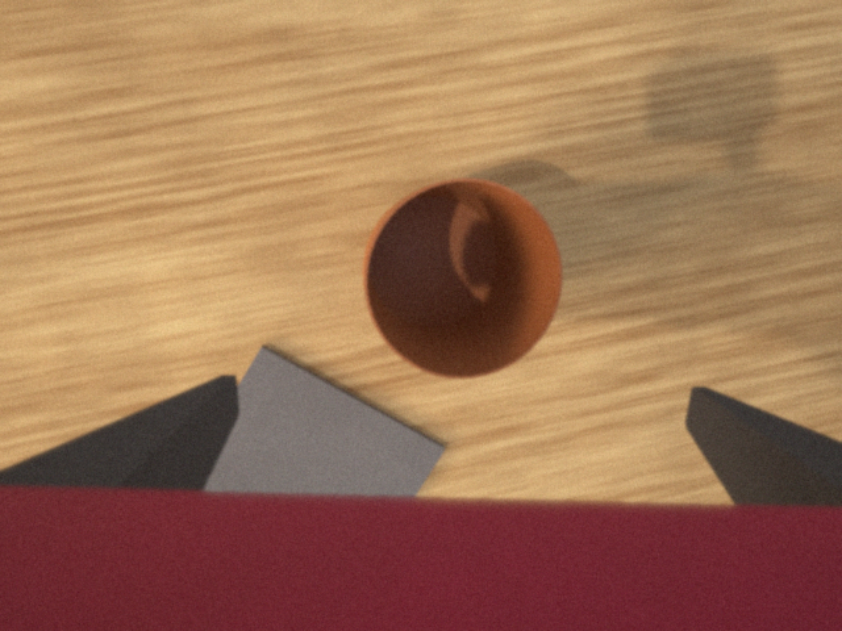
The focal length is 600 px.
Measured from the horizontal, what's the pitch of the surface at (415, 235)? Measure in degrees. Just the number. 0
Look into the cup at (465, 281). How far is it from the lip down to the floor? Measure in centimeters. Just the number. 7.8
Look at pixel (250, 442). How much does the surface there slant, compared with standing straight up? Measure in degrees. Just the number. 90
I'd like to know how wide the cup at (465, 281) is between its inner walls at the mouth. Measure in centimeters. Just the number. 6.8
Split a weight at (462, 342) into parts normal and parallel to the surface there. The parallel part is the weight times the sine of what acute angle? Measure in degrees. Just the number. 87
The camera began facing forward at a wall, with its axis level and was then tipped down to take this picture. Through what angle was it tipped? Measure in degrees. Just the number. 78
